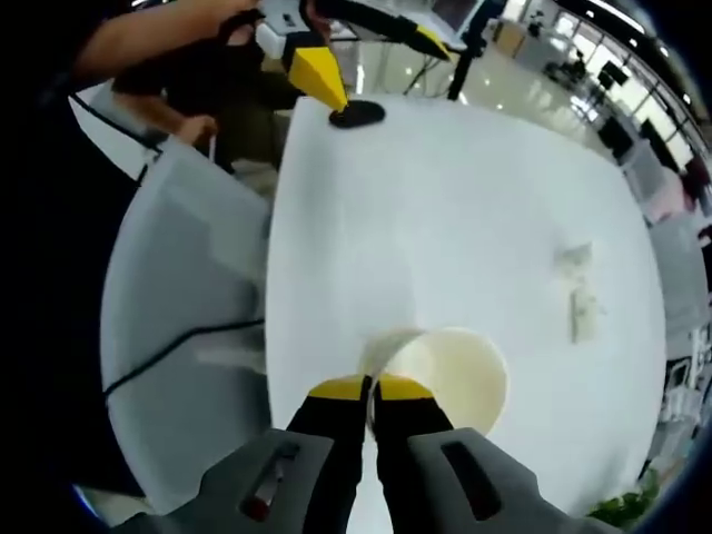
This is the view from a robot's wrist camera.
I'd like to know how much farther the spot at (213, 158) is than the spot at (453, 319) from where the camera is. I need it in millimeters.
approximately 325 mm

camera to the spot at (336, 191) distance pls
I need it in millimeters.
approximately 311 mm

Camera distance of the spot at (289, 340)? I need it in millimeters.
approximately 251 mm

